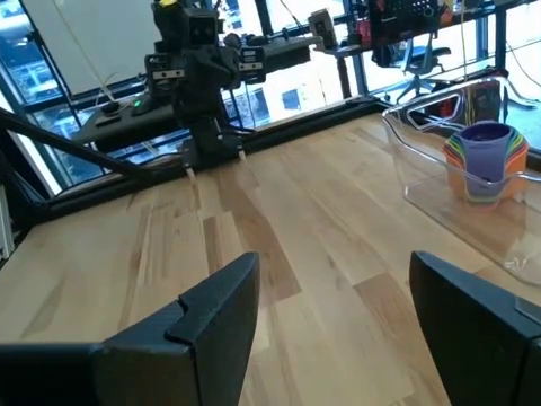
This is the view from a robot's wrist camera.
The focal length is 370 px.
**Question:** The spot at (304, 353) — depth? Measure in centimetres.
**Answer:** about 29.5 cm

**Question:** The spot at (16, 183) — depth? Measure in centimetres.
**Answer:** about 70.4 cm

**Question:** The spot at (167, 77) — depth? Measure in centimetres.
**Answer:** about 54.1 cm

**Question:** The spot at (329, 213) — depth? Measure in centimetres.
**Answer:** about 47.4 cm

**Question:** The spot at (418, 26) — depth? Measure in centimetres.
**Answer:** about 222.1 cm

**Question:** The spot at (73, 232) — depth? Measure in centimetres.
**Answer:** about 65.2 cm

